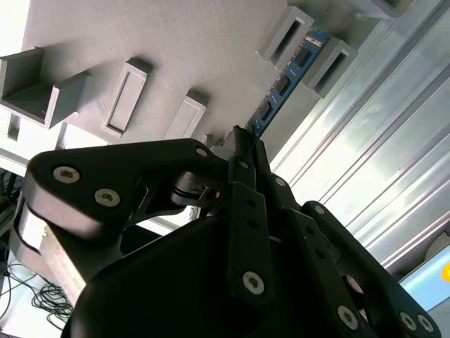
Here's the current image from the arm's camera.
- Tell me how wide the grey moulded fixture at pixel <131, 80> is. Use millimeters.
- Approximately 17 millimeters.
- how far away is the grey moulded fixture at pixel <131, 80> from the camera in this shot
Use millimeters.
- It's about 199 millimeters away.
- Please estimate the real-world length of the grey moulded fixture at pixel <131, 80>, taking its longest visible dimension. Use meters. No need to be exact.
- around 0.06 meters
